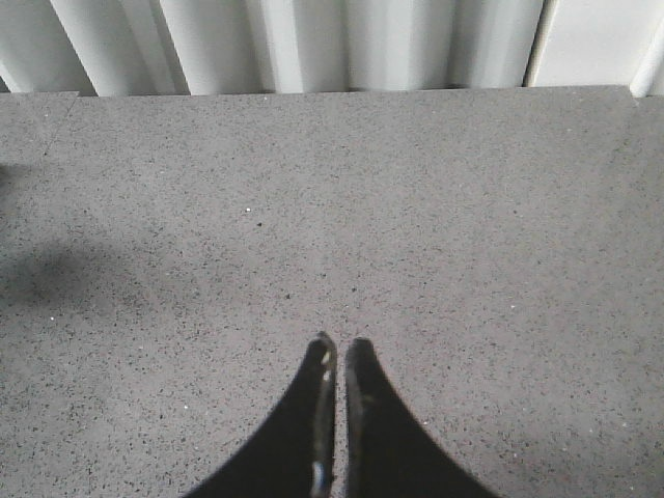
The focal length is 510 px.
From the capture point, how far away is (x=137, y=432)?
38.9 centimetres

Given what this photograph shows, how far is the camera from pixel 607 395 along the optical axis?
1.258 ft

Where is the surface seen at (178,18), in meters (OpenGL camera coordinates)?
(-0.179, 0.251, -0.586)

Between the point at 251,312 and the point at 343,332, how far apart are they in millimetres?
84

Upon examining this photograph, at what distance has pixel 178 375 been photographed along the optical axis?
1.366 feet

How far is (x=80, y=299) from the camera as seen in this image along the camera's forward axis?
46.6 cm

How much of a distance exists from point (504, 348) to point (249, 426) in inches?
8.28

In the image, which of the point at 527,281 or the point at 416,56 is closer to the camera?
the point at 527,281

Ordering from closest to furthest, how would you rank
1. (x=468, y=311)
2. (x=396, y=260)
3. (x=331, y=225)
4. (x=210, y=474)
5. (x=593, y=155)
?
(x=210, y=474) → (x=468, y=311) → (x=396, y=260) → (x=331, y=225) → (x=593, y=155)

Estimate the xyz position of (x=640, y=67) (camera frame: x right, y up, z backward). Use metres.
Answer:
(0.344, 0.191, -0.577)

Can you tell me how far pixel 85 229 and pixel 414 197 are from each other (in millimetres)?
335

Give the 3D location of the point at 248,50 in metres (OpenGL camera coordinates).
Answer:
(-0.108, 0.233, -0.634)

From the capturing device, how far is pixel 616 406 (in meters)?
0.378

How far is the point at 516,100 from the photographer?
60.0 cm

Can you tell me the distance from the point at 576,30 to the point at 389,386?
0.581 meters

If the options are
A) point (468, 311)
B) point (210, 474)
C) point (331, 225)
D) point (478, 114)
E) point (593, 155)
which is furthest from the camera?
point (478, 114)

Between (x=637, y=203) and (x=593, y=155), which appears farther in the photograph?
(x=593, y=155)

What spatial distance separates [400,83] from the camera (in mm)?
627

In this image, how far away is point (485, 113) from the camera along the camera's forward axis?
590 millimetres

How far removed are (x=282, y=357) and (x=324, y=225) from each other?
0.469ft

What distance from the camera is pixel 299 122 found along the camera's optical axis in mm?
603

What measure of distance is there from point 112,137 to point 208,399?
0.361 m

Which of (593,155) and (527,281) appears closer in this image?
(527,281)
